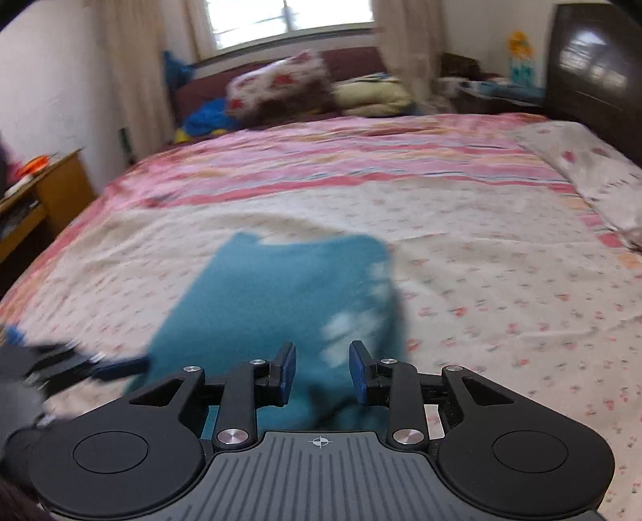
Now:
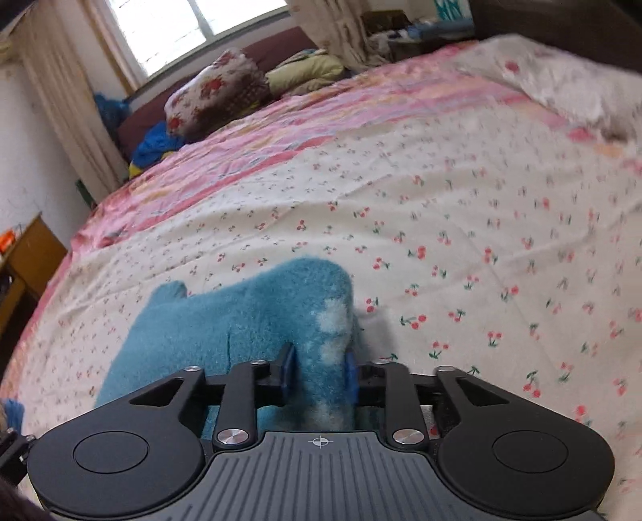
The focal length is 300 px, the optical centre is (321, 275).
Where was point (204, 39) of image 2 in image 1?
[284, 30]
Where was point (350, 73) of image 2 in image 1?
[415, 109]
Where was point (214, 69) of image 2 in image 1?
[289, 65]
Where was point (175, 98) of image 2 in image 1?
[242, 81]
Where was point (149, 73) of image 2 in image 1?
[220, 46]
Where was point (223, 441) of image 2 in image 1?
on the gripper
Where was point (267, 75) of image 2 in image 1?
[336, 86]
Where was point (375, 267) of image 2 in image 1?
[420, 314]
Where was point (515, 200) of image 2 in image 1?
[541, 286]
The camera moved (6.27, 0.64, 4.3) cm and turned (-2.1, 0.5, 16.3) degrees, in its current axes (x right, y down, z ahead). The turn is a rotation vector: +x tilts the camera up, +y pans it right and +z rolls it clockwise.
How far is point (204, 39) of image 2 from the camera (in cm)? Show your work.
In image 1: (284, 30)
Lens distortion: too large to triangulate
Depth ≈ 164.1 cm
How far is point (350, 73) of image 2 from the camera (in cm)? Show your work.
In image 1: (415, 109)
Lens distortion: too large to triangulate
Depth ≈ 134.9 cm
